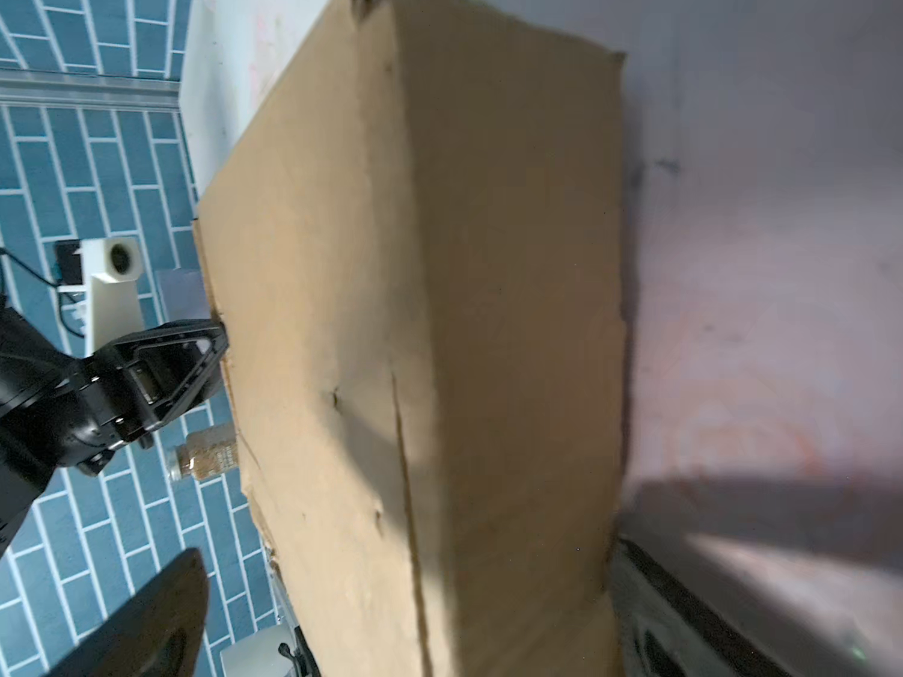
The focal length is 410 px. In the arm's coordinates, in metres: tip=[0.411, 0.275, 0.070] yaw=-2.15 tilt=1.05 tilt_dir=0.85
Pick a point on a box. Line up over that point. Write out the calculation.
Box: pixel (409, 224)
Spot straight below the gripper: (551, 484)
Offset right in the picture ~ 0.013 m (as if seen from straight overhead; perspective puts the point's pixel left of the landing spot)
Offset up in the picture ~ 0.073 m
Picture right, in the arm's axes = (cos(yaw), sin(yaw)) = (cos(-2.15), sin(-2.15)) = (-0.547, -0.837)
Picture up, in the arm's axes = (-sin(yaw), cos(yaw)) = (0.837, -0.547)
Move = offset right * picture right + offset up * picture up = 0.013 * (-0.547, -0.837) + 0.073 * (0.837, -0.547) = (0.054, -0.051) m
New position = tip + move = (0.411, 0.275) + (0.054, -0.051) = (0.465, 0.224) m
Length of the move = sqrt(0.054**2 + (-0.051)**2) = 0.074 m
Lined up before the move (within 0.02 m)? 0.074 >= 0.02, so no
